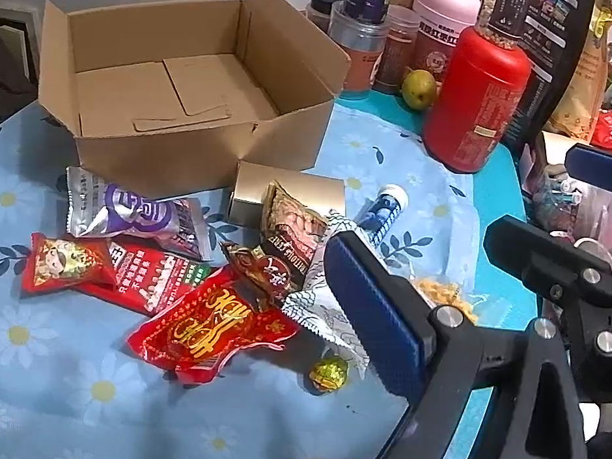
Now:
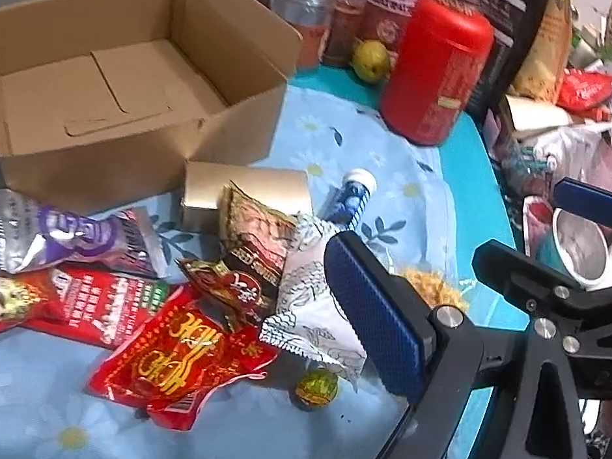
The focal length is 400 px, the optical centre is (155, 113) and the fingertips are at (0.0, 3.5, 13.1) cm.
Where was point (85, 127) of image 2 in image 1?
[151, 125]
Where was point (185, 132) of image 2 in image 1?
[240, 134]
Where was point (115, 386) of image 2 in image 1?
[150, 348]
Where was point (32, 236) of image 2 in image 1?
[97, 208]
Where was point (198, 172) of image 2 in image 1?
[248, 171]
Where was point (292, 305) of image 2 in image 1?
[314, 287]
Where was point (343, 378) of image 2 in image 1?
[353, 366]
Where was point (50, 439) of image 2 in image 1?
[83, 389]
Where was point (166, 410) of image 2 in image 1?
[192, 368]
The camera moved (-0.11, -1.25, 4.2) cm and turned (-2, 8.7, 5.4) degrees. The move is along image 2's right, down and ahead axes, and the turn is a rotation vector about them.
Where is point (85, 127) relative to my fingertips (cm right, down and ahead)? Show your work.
Same point in image 1: (151, 125)
Lens distortion: small
Corrected for the turn = (151, 125) rotated by (2, -8.7, -5.4) degrees = (90, 114)
Shift in y = 114 - 127 = -13 px
Pixels from centre = 114 - 113 = 1 px
Depth = (focal length * move down - pixels from centre * move ahead) / shift = (400 * (-1.25) - 1 * 4.2) / (-13) = (-500 - 4.2) / (-13) = -504.2 / (-13) = 38.8 cm
Right of the camera = (x - centre x) * depth / focal length = (85 - 155) * 38.8 / 400 = -6.8 cm
Down from the camera = (y - centre y) * depth / focal length = (127 - 113) * 38.8 / 400 = 1.4 cm
From the fingertips = (right, down, depth) - fingertips = (-6.8, 1.4, 38.8) - (0.0, 3.5, 13.1) = (-6.8, -2.1, 25.7) cm
If I closed now, would that point be between the fingertips? no
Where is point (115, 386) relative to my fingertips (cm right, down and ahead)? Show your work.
Same point in image 1: (150, 348)
Lens distortion: too large to triangulate
Depth by eye ≈ 19.7 cm
Right of the camera ≈ -2.4 cm
Down from the camera ≈ 16.2 cm
From the fingertips = (right, down, depth) - fingertips = (-2.4, 16.2, 19.7) - (0.0, 3.5, 13.1) = (-2.4, 12.7, 6.6) cm
If I closed now, would that point be between the fingertips? no
